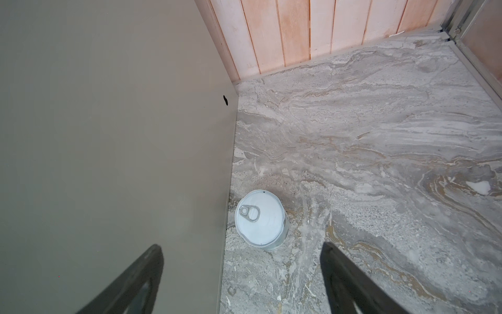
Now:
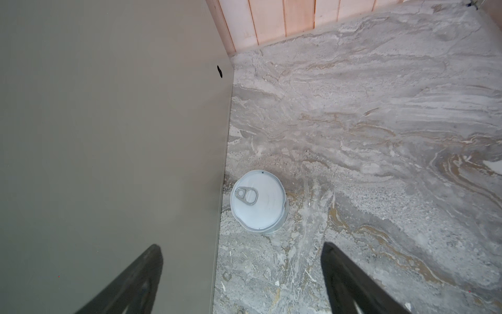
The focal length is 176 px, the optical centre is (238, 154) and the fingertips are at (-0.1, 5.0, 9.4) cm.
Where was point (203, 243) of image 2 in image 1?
[210, 258]
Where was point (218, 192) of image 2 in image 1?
[224, 210]
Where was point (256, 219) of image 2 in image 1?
[258, 235]
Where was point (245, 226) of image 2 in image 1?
[248, 242]
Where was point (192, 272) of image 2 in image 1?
[200, 285]
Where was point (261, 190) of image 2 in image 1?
[263, 208]
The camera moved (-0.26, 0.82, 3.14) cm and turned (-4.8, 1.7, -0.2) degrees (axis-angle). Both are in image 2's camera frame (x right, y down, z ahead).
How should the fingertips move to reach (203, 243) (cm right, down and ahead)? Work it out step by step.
In image 1: (210, 258)
Lens distortion: small
Corrected for the turn = (210, 258) rotated by (4.8, -1.7, 0.2) degrees = (206, 239)
Shift in y = 239 − 243 = -4 px, too small to triangulate
Estimated depth ≈ 24.6 cm
Right of the camera ≈ -4.9 cm
Down from the camera ≈ 11.7 cm
Offset = (right, down, depth) − fingertips = (-4.9, 11.7, 24.6) − (-0.1, 5.0, 9.4) = (-4.8, 6.7, 15.2) cm
Would closing now pinch that exact spot? no
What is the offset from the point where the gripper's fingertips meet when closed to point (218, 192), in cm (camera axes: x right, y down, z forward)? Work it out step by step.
In image 1: (224, 210)
Lens distortion: small
Corrected for the turn = (224, 210) rotated by (4.8, -1.7, 0.2) degrees = (219, 194)
Shift in y = 194 − 192 = 2 px, too small to triangulate
Estimated depth ≈ 30.3 cm
Right of the camera ≈ -3.5 cm
Down from the camera ≈ 6.3 cm
Offset = (right, down, depth) − fingertips = (-3.5, 6.3, 30.3) − (-0.1, 5.0, 9.4) = (-3.4, 1.3, 20.9) cm
Would closing now pinch that exact spot? no
